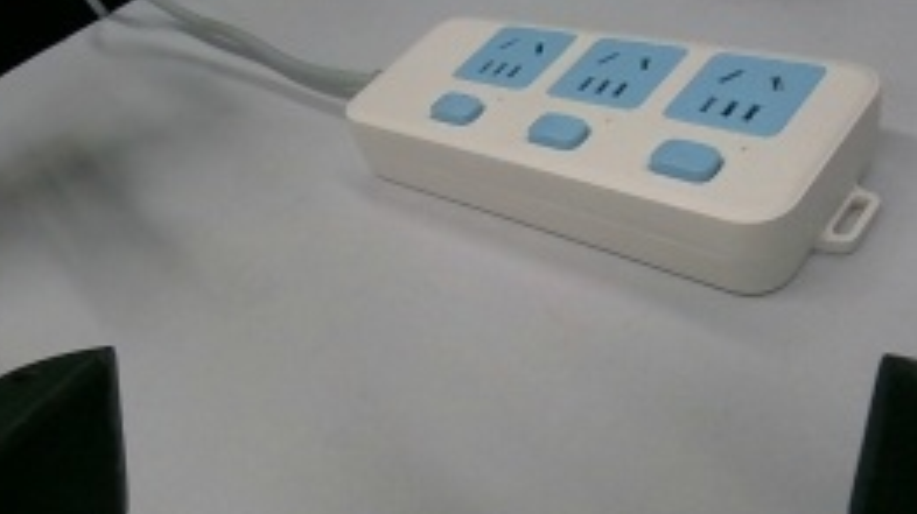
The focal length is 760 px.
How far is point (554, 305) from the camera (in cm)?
22.4
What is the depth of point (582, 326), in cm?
21.6
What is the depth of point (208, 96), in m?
0.393
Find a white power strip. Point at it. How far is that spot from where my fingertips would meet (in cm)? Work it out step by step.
Where the fingertips would meet: at (468, 358), depth ≈ 11.2 cm
White power strip: at (673, 148), depth ≈ 20.7 cm
Forward = object depth − fingertip depth = 20.7 − 11.2 = 9.5 cm
Right of the fingertips ≈ 6.4 cm
Down from the fingertips ≈ -5.2 cm
Straight-line distance = √(forward² + right² + down²) = √(9.5² + 6.4² + (-5.2)²) = 12.6 cm
